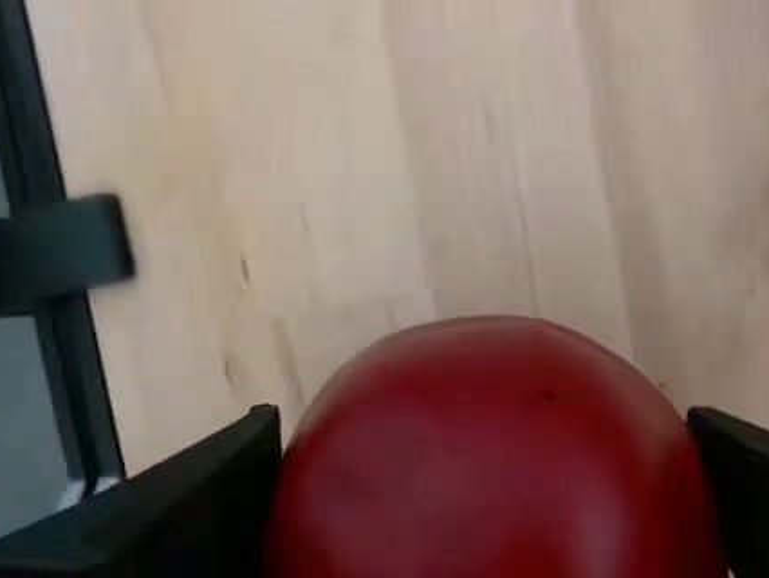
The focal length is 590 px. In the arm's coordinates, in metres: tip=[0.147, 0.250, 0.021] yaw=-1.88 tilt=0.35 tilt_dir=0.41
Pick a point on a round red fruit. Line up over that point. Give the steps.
Round red fruit: pixel (486, 488)
Spot straight below the gripper: (493, 427)
Error right in the image ≈ 0.004 m
Error up in the image ≈ 0.002 m
Image right, in the arm's axes = (cos(yaw), sin(yaw)) = (cos(-1.88), sin(-1.88)) = (-0.304, -0.953)
Image up, in the arm's axes = (-sin(yaw), cos(yaw)) = (0.953, -0.304)
Move = error right × image right + error up × image up = 0.004 × (-0.304, -0.953) + 0.002 × (0.953, -0.304) = (0.001, -0.004) m
Target = tip + move = (0.147, 0.250) + (0.001, -0.004) = (0.148, 0.246) m
Length of the move = √(0.001² + (-0.004)²) = 0.004 m
Lined up already (within 0.02 m)? 0.004 < 0.02, so yes
